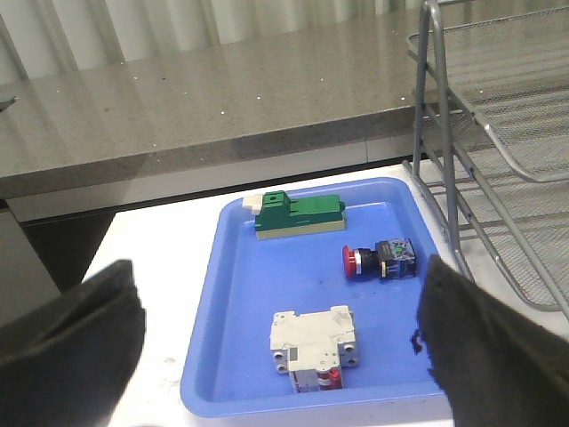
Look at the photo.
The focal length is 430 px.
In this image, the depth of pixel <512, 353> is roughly 7.4 centimeters.
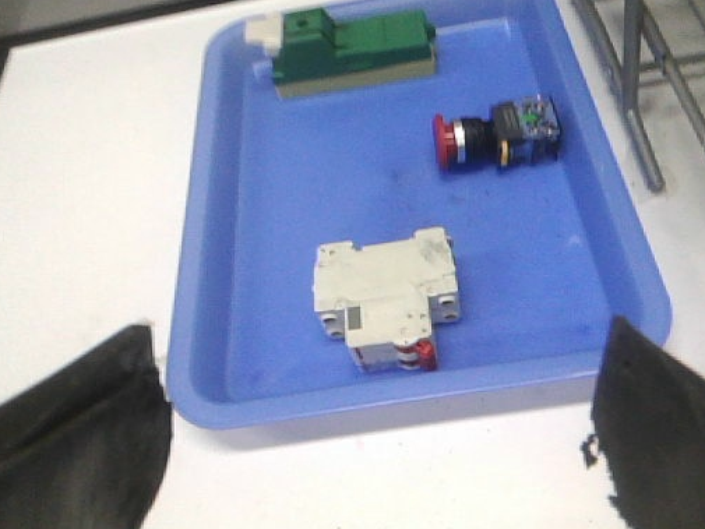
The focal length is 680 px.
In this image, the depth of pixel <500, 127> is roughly 41.4 centimeters.
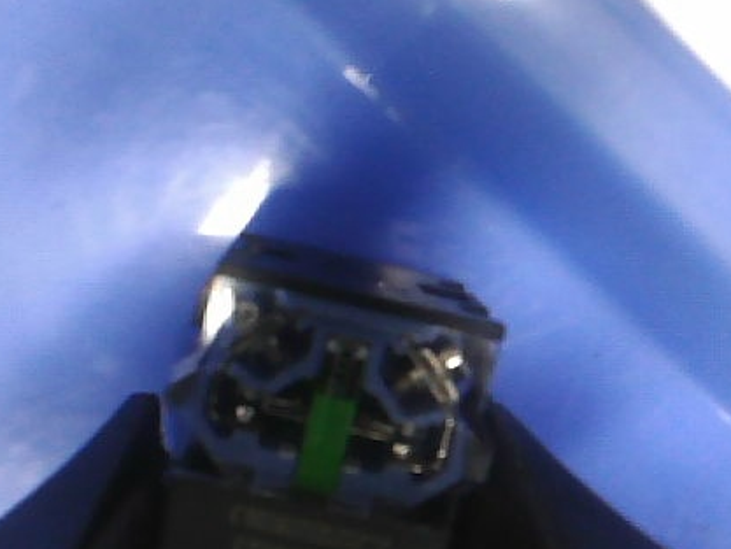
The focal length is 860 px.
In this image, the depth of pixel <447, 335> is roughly 10.7 centimeters.
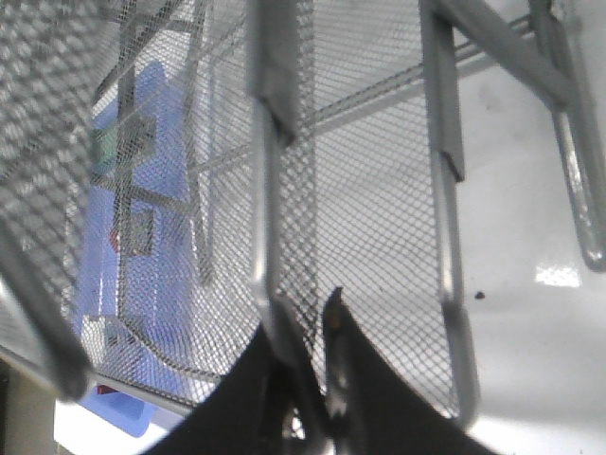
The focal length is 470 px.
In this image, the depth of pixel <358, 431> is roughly 6.6 centimeters.
